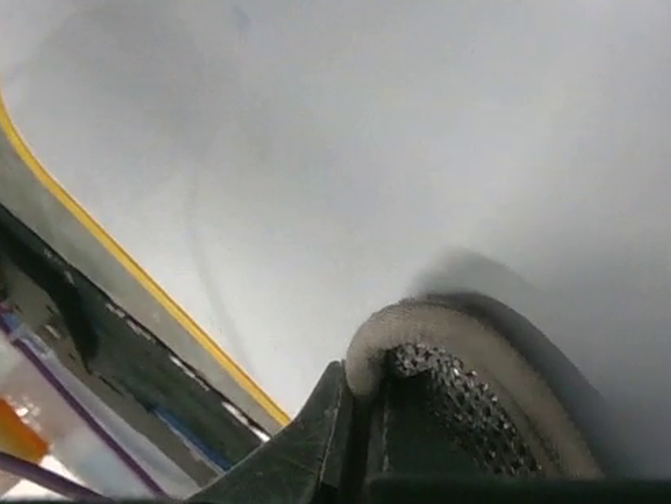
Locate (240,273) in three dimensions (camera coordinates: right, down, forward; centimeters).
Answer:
(-2.1, 0.5, 16.6)

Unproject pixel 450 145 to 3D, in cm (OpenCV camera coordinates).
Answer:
(1.6, -1.4, 9.5)

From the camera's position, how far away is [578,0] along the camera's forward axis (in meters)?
0.071

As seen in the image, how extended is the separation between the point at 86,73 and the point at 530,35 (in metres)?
0.107

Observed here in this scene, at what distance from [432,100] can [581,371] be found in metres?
0.047

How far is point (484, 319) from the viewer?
113mm

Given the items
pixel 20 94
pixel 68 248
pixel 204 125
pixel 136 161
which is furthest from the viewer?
pixel 68 248

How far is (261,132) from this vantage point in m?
0.124

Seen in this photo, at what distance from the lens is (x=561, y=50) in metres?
0.075

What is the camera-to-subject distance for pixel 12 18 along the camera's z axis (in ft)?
0.534

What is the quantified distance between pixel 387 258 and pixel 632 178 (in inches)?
1.98

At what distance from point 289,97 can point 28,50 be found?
0.278 feet

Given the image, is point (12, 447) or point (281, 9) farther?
point (12, 447)

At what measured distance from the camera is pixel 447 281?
114 millimetres

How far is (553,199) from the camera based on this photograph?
0.089m

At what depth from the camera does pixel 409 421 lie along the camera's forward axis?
104 mm

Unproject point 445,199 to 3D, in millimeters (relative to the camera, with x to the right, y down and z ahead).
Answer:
(16, -8, 103)

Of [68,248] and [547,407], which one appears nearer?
[547,407]

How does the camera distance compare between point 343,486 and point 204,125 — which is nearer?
point 343,486

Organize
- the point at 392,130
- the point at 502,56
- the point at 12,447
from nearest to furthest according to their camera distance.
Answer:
the point at 502,56
the point at 392,130
the point at 12,447

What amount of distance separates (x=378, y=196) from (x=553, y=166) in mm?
34

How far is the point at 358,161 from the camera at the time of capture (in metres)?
0.111

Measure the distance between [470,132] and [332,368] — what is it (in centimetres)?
6.1
